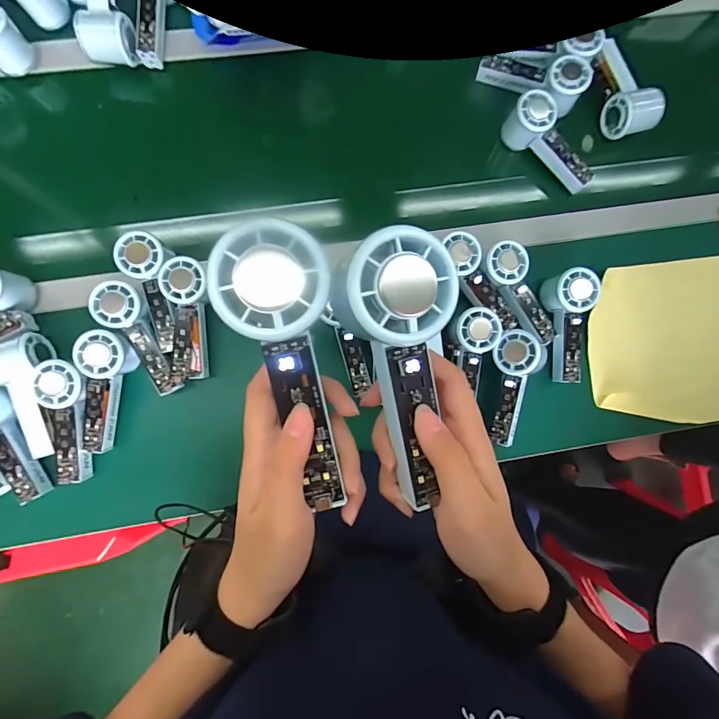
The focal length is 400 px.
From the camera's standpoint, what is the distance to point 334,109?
712 millimetres

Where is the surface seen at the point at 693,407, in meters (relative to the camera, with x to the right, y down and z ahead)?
(0.503, 0.072, 0.603)

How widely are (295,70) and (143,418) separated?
23.90 inches

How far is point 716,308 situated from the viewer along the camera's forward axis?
606 millimetres

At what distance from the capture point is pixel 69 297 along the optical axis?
20.96 inches

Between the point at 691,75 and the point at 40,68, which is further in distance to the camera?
the point at 691,75

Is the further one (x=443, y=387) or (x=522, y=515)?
(x=522, y=515)

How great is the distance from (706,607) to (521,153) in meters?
0.626

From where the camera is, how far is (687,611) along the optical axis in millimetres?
467

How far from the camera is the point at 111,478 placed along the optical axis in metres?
0.609

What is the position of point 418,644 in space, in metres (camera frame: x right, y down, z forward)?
(0.034, 0.161, 0.227)

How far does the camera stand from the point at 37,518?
1.865 ft

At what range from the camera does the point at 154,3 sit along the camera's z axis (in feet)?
1.790

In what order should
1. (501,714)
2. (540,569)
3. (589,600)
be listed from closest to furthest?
(501,714)
(540,569)
(589,600)

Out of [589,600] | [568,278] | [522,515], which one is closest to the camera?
[522,515]

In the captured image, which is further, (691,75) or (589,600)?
(589,600)

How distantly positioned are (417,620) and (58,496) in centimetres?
58.4

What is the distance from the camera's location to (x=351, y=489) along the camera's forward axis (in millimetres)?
222

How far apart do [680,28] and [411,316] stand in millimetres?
1069

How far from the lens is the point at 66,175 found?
797 mm

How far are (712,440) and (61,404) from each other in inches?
42.02

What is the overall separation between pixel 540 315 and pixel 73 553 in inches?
33.47

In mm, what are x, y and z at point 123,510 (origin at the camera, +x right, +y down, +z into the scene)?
(-366, 234, 622)
